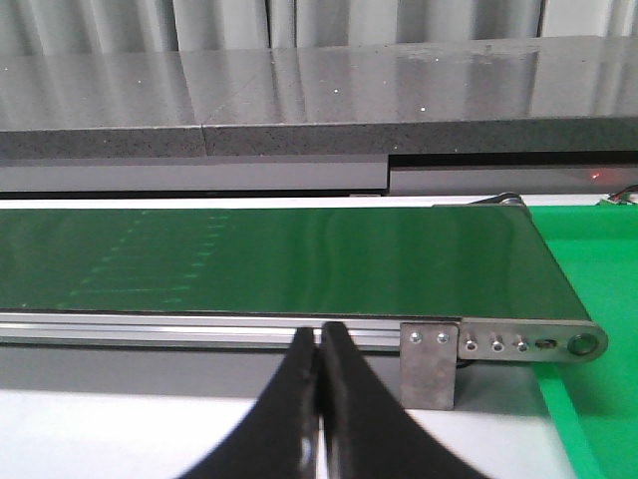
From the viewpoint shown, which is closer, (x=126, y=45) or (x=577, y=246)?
(x=577, y=246)

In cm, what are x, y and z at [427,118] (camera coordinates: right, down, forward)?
(12.7, -12.5, 56.3)

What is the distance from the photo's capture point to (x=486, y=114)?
566 mm

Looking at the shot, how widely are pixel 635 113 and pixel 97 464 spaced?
59.7 cm

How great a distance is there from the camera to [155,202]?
637mm

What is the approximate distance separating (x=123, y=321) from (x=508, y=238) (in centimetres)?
27.7

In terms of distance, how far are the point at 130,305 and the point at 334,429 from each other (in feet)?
0.88

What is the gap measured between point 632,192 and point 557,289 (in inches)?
13.38

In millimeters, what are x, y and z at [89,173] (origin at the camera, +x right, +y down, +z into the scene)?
(-295, -71, 643)

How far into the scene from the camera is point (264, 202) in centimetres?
61.9

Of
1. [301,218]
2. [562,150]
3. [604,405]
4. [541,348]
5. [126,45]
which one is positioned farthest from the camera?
[126,45]

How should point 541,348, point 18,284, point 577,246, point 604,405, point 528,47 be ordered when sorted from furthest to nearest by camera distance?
1. point 528,47
2. point 577,246
3. point 18,284
4. point 604,405
5. point 541,348

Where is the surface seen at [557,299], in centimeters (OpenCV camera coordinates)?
(14.6, 4.3, 29.8)

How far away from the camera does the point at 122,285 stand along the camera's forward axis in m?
0.34

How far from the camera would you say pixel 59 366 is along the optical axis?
374 millimetres

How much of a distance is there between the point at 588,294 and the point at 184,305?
32.4 cm

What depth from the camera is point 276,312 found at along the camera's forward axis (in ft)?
1.00

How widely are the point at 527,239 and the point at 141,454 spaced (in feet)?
0.98

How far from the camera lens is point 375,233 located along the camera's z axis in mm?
386

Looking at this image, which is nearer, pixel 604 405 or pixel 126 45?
pixel 604 405

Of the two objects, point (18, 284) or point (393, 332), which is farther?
point (18, 284)

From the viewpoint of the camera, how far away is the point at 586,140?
1.783ft

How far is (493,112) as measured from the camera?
569 millimetres
